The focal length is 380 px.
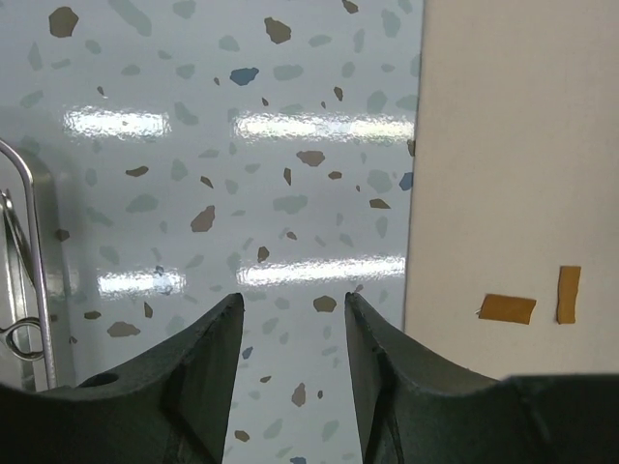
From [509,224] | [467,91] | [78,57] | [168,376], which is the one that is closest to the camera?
[168,376]

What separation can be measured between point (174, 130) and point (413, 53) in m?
0.183

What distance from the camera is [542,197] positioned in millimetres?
330

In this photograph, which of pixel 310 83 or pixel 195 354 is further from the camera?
pixel 310 83

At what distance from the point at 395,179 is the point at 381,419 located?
239 mm

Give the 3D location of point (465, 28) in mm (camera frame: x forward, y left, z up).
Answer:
(286, -115, 159)

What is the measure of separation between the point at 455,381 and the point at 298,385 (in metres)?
0.262

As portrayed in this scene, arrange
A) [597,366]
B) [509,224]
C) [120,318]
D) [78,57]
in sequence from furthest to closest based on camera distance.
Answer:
[597,366] > [509,224] > [120,318] > [78,57]

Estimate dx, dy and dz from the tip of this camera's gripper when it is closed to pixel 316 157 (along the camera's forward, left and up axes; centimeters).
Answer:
(12.9, -0.9, 8.2)

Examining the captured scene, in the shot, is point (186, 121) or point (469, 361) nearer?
point (186, 121)

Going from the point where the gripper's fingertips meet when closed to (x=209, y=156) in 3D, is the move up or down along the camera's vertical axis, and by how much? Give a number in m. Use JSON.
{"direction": "up", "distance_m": 0.079}

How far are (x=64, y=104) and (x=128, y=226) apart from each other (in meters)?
0.084

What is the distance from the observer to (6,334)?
0.245 meters

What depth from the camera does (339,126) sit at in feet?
0.911

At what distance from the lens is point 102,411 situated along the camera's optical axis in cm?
4.5

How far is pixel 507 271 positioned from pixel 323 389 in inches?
7.55

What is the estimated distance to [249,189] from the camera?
0.270 meters

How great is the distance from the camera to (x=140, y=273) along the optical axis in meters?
0.261

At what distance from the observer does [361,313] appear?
11.6 cm

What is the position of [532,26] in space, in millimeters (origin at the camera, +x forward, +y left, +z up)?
(299, -174, 168)

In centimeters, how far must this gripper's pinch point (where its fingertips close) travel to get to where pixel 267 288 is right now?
14.1

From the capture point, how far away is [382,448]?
2.97 inches

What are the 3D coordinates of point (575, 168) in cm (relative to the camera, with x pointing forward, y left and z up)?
(33.3, -23.3, 5.9)

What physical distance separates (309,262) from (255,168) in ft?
0.266

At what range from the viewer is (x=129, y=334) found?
26.6 centimetres

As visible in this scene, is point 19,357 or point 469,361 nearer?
point 19,357

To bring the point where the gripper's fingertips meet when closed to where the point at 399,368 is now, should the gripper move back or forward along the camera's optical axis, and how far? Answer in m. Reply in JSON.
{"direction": "back", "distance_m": 0.072}
